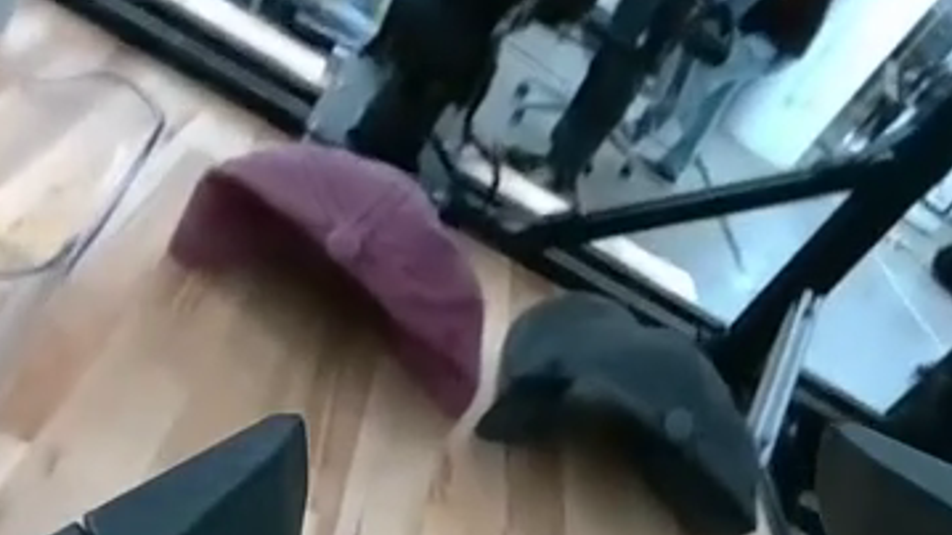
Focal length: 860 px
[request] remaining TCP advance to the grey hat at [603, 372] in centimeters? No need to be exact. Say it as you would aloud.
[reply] Thirty-five centimetres.
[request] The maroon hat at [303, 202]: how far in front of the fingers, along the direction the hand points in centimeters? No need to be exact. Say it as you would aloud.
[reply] Thirty-four centimetres.
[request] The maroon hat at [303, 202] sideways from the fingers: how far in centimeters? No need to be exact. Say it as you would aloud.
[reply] Twelve centimetres left.
